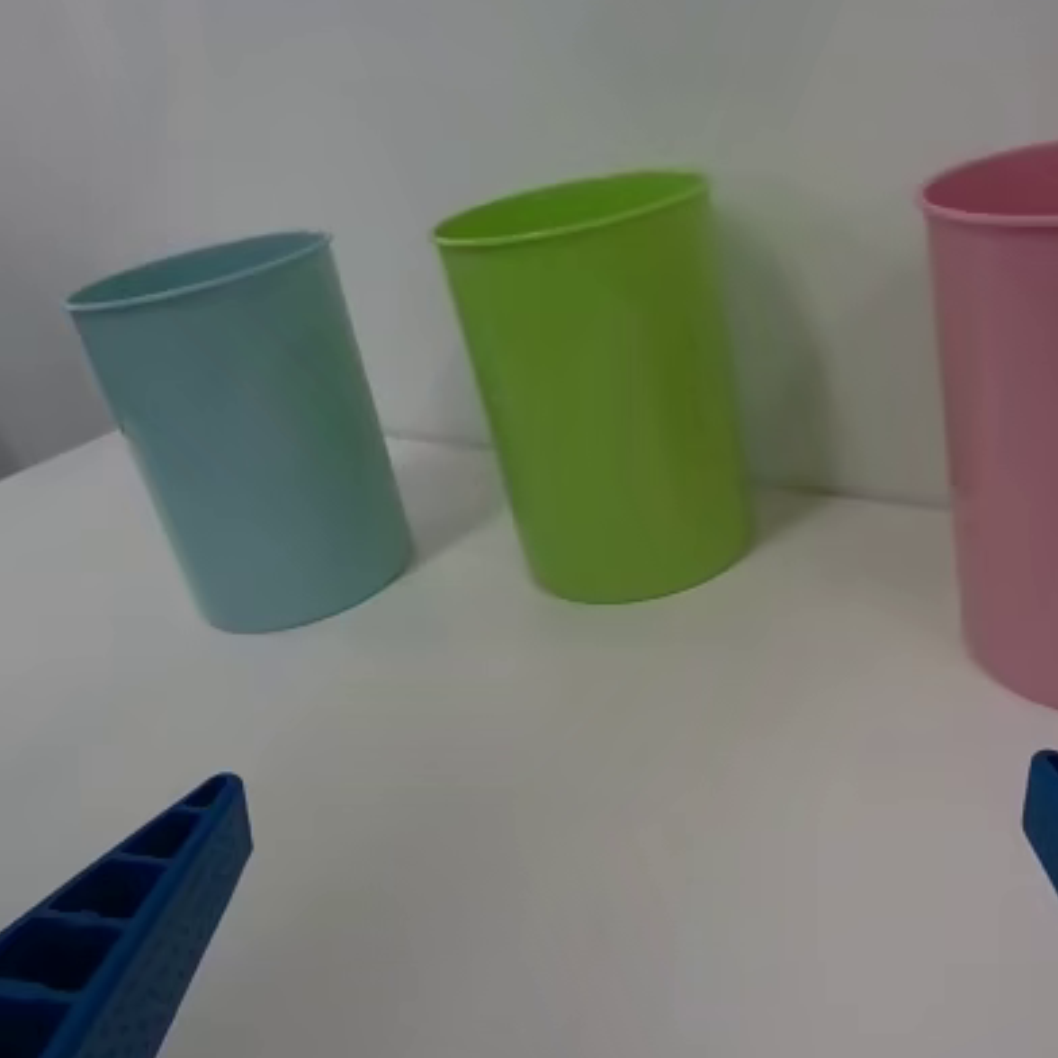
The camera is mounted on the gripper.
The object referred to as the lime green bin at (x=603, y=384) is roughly 25.2cm long.
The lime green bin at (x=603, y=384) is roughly 14.3cm across.
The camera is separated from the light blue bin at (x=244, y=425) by 60.3cm.
